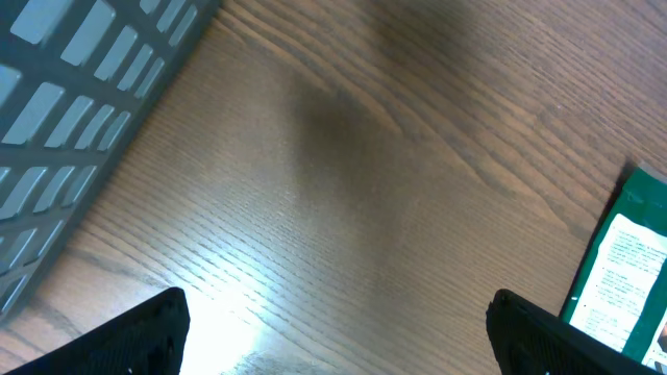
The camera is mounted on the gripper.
Question: Looking at this photo, what's the depth of the point at column 279, row 209?
Answer: The depth is 253 mm.

Question: What margin of depth does the point at column 615, row 260 have over the point at column 60, row 226?
Answer: About 63 mm.

Question: Which one's nearer, the point at column 511, row 243 or the point at column 18, row 283?
Answer: It's the point at column 18, row 283.

Question: How much is the distance from the point at column 60, row 226 to the point at column 405, row 323?
Answer: roughly 246 mm

